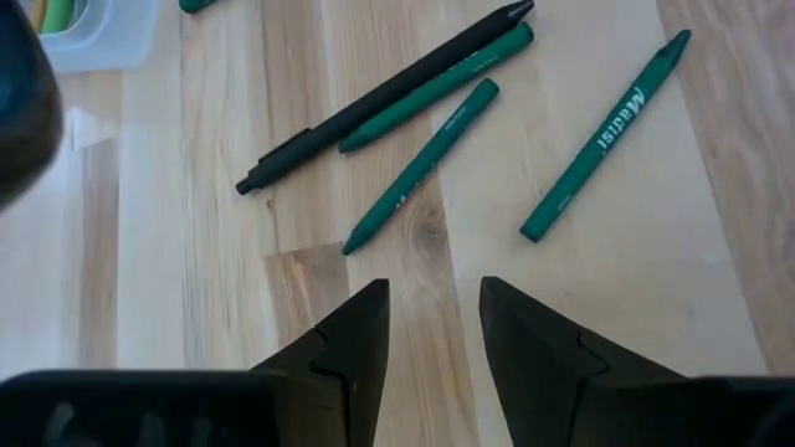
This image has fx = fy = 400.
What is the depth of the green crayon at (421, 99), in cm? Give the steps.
Real span ~ 8.7 cm
Endpoints: (341, 150), (530, 31)
Span in pixels = sqrt((530 - 341)**2 + (150 - 31)**2) = 223 px
Distance from the camera = focal length * real span / span in pixels = 400 * 8.7 / 223 = 15.6 cm
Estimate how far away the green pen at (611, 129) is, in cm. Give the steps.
Real span ~ 8.8 cm
Endpoints: (528, 236), (688, 31)
Span in pixels = sqrt((688 - 528)**2 + (236 - 31)**2) = 260 px
Distance from the camera = focal length * real span / span in pixels = 400 * 8.8 / 260 = 13.5 cm
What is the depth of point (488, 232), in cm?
14.9
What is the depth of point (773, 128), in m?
0.126
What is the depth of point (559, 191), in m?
0.139
